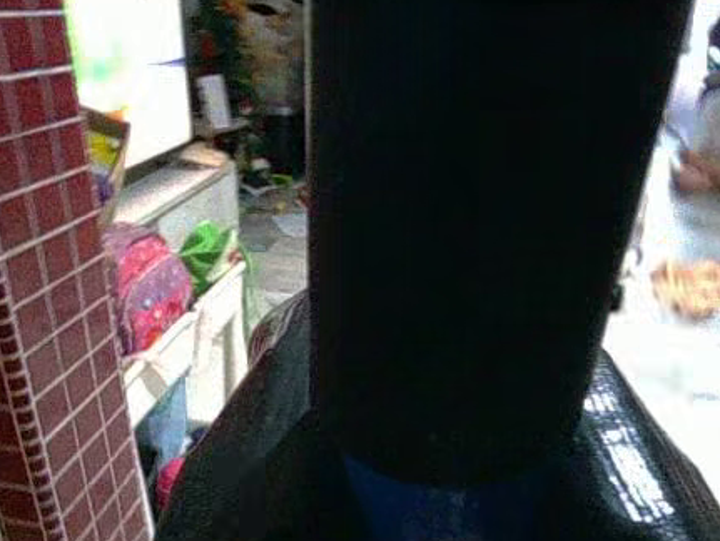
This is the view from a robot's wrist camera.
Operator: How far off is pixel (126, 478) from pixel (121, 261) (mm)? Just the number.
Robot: 308
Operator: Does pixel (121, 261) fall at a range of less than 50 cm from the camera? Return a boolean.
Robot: false
